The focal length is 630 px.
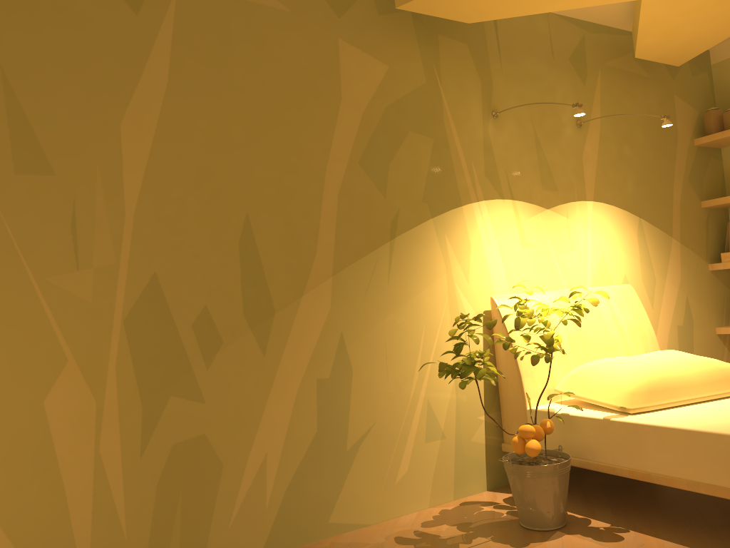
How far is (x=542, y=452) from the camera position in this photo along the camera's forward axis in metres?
2.57

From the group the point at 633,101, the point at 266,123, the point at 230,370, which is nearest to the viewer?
the point at 230,370

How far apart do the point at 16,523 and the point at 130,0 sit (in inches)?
71.1

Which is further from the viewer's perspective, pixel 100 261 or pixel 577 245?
pixel 577 245

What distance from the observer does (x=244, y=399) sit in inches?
93.1

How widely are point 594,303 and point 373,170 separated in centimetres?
107

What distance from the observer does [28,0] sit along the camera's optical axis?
2.11m

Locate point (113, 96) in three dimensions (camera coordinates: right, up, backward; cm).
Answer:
(-88, 62, -222)

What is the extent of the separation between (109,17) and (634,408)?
7.96 ft

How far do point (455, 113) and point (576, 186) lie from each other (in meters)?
0.86

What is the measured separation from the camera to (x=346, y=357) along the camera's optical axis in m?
2.60

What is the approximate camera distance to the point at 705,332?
12.8 feet

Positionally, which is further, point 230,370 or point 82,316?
point 230,370

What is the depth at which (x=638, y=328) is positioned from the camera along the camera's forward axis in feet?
10.9

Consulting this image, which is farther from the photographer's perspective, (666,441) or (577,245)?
(577,245)

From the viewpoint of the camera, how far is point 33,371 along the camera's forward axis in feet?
6.63

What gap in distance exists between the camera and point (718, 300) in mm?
4013

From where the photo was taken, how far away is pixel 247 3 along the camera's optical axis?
252 cm

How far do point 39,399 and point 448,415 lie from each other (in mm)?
1655

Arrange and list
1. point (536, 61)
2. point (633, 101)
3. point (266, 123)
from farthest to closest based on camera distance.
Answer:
point (633, 101) > point (536, 61) > point (266, 123)

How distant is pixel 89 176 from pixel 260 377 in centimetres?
94

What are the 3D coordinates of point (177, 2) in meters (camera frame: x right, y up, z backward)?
(-0.70, 1.02, -2.37)

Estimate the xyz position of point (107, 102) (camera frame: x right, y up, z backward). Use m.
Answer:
(-0.90, 0.60, -2.21)
